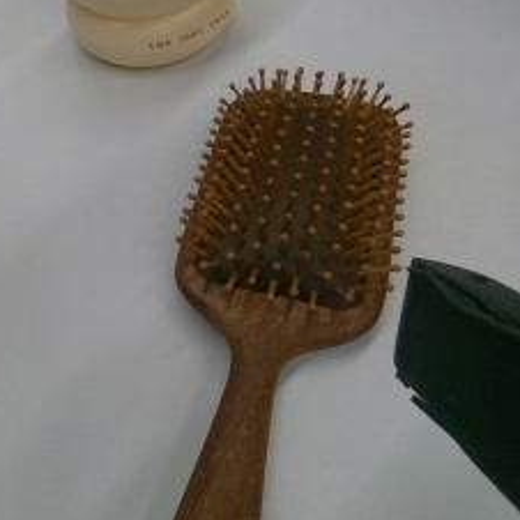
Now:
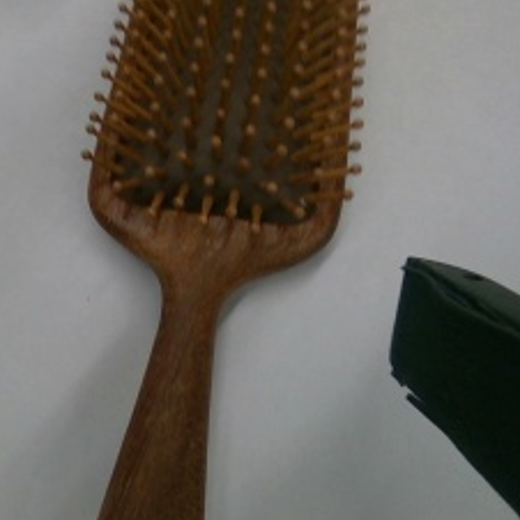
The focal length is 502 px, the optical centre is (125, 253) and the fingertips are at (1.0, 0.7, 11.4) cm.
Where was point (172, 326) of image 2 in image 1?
[238, 381]
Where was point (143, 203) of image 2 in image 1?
[220, 282]
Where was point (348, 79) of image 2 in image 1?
[392, 198]
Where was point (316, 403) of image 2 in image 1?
[359, 463]
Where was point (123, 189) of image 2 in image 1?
[206, 268]
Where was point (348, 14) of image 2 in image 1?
[393, 149]
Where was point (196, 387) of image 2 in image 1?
[257, 433]
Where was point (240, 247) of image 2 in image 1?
[298, 323]
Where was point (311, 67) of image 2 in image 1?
[362, 187]
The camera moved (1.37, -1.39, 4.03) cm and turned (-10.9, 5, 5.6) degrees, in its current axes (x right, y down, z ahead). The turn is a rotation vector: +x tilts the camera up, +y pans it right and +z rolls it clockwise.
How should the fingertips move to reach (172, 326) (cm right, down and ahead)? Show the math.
In image 1: (238, 381)
Lens distortion: small
With the camera's turn undone = (238, 381) rotated by (10.9, -5, -5.6) degrees = (197, 273)
Disparity in y = 273 - 326 = -53 px
Pixels from centre = 273 - 253 = 20 px
Depth = (focal length * move down - pixels from centre * move ahead) / disparity = (502 * (-1.39) - 20 * 4.03) / (-53) = (-697.78 - 80.6) / (-53) = -778.38 / (-53) = 14.7 cm
Right of the camera = (x - centre x) * depth / focal length = (172 - 125) * 14.7 / 502 = 1.4 cm
Down from the camera = (y - centre y) * depth / focal length = (326 - 253) * 14.7 / 502 = 2.1 cm
From the fingertips = (right, down, depth) - fingertips = (1.4, 2.1, 14.7) - (1.0, 0.7, 11.4) = (0.4, 1.4, 3.3) cm
Would the fingertips close on that exact spot? no
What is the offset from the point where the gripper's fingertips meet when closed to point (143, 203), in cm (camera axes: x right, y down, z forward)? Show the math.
In image 1: (220, 282)
Lens distortion: small
With the camera's turn undone = (220, 282) rotated by (10.9, -5, -5.6) degrees = (174, 179)
Disparity in x = 174 - 143 = 31 px
Pixels from centre = 174 - 125 = 49 px
Depth = (focal length * move right - pixels from centre * move ahead) / disparity = (502 * 1.37 - 49 * 4.03) / 31 = (687.74 - 197.47) / 31 = 490.27 / 31 = 15.8 cm
Right of the camera = (x - centre x) * depth / focal length = (143 - 125) * 15.8 / 502 = 0.6 cm
Down from the camera = (y - centre y) * depth / focal length = (203 - 253) * 15.8 / 502 = -1.6 cm
From the fingertips = (right, down, depth) - fingertips = (0.6, -1.6, 15.8) - (1.0, 0.7, 11.4) = (-0.4, -2.3, 4.4) cm
Would the fingertips close on that exact spot? no
